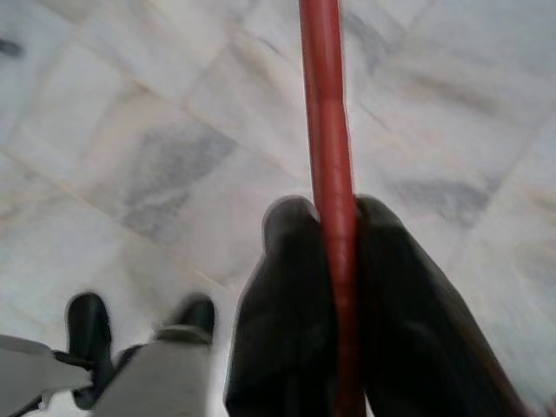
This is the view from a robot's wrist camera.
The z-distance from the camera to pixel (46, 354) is 44.8 cm.
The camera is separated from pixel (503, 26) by 74.1 cm.
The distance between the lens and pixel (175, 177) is 66.0 cm.
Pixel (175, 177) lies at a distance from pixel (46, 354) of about 33.8 cm.
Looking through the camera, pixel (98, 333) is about 59.5 cm away.
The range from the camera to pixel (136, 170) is 66.0 cm.
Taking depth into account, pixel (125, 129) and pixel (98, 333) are 36.9 cm apart.
